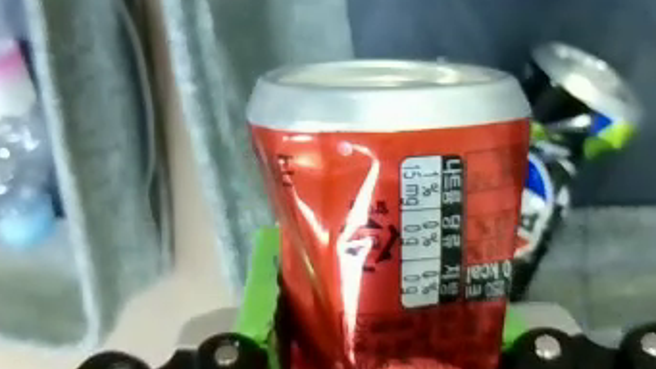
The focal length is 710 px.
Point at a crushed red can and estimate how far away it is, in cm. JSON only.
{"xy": [393, 158], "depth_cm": 10.4}
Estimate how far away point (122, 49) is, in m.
0.305
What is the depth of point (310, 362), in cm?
11.3
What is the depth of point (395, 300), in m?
0.106
